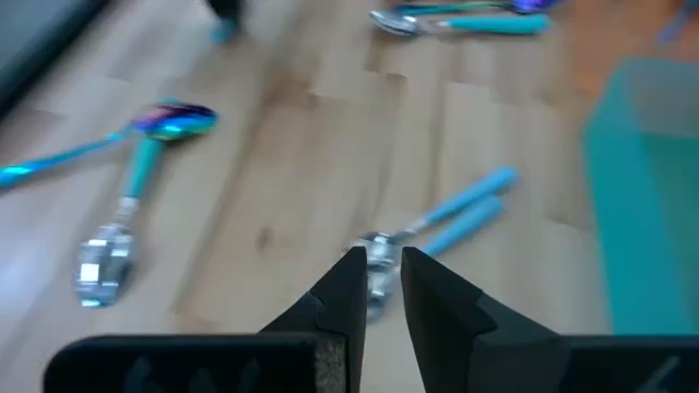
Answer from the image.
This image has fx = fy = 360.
Q: fingertip offset to the iridescent spoon at <176, 121> in gripper frame, in cm? Round it. Don't use digits.
Answer: left seventeen centimetres, up one centimetre, forward twenty-two centimetres
Give the depth of the teal-green handle at <149, 151> relative to the camera. Give it in cm. Round it. Don't use digits.
Answer: thirty centimetres
quick check: the teal-green handle at <149, 151> left or right of the tool tip
Answer: left
How far across, left or right, is the pale blue handle at <494, 183> from the jaws, in cm? Round it. Don't use digits.
Answer: right ten centimetres
